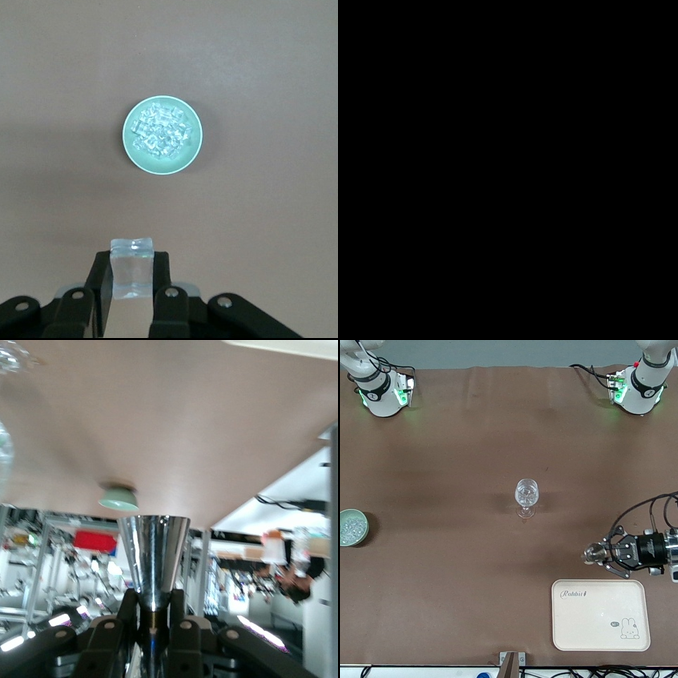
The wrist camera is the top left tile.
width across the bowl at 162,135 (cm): 13.7
